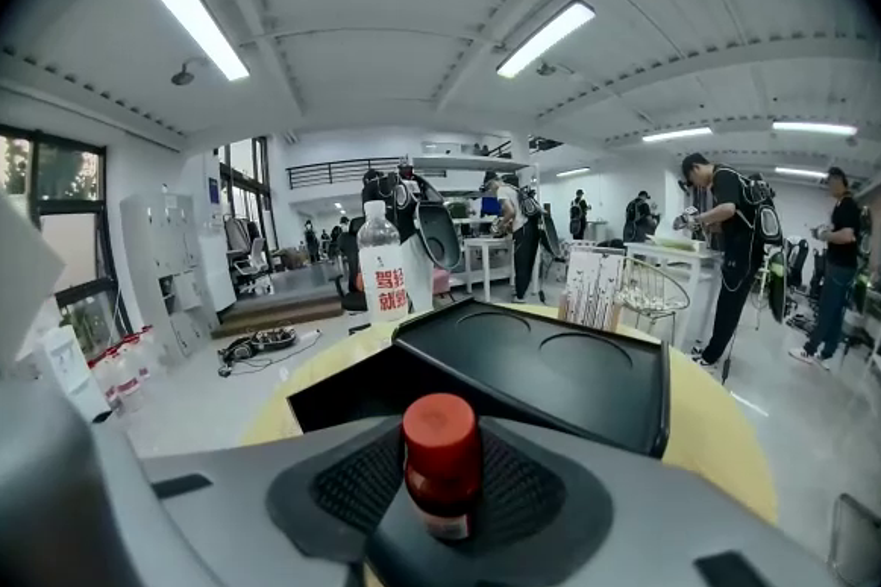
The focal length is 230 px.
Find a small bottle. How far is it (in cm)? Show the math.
Position in the image: (378, 240)
Opposite edges: (375, 202), (387, 320)
Span in pixels = √((387 - 375)² + (320 - 202)²) = 119 px
True span ≈ 17.2 cm
Depth = focal length · true span / span in pixels = 230 · 17.2 / 119 = 33.2 cm
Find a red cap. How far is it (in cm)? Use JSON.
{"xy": [438, 422], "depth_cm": 9.0}
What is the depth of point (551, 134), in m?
3.39
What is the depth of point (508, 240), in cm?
270.7
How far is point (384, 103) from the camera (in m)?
2.58
